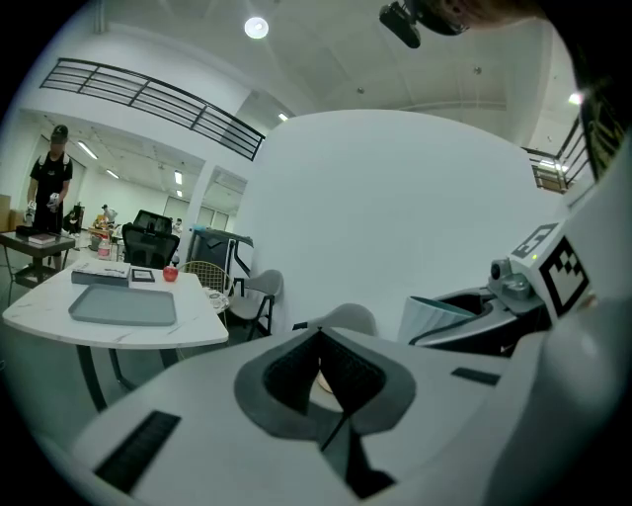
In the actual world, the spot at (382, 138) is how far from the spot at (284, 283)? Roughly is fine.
Looks like 159 cm.
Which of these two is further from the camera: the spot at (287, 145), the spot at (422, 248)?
The spot at (287, 145), it's more distant.
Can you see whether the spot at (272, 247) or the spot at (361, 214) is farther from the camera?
the spot at (272, 247)
